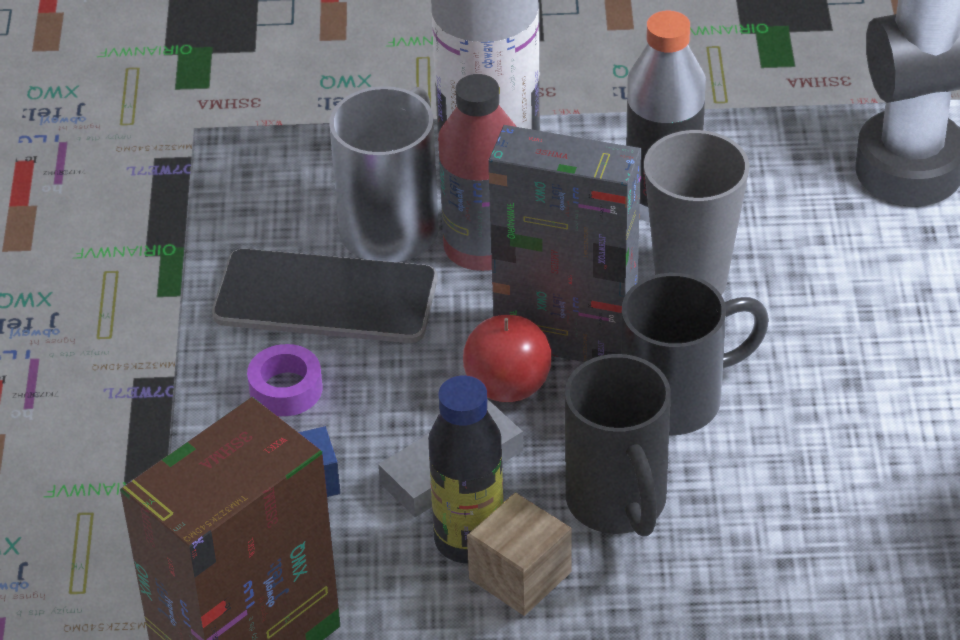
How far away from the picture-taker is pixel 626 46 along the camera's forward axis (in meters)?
3.468

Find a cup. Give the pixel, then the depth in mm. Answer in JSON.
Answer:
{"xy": [695, 203], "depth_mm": 1737}

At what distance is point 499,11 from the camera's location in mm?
1781

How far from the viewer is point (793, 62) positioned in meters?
3.436

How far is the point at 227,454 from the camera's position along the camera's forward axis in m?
1.509

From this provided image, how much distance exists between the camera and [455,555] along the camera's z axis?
5.449 ft

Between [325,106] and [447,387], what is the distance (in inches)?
72.84

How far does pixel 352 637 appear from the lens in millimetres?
1625

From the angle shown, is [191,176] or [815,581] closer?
[815,581]

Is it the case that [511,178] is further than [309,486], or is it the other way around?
[511,178]

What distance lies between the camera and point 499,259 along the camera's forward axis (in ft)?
5.701

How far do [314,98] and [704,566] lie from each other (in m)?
1.846

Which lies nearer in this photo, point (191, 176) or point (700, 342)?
point (700, 342)

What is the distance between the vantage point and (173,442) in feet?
5.723

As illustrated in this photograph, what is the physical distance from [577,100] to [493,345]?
1.698 meters

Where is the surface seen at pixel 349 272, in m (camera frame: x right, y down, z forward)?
(-0.094, -0.034, 1.844)

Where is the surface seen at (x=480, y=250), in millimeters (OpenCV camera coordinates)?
(0, -50, 1838)

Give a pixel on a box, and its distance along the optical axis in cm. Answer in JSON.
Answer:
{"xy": [235, 535], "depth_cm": 148.9}

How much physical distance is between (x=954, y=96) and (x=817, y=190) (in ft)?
5.037
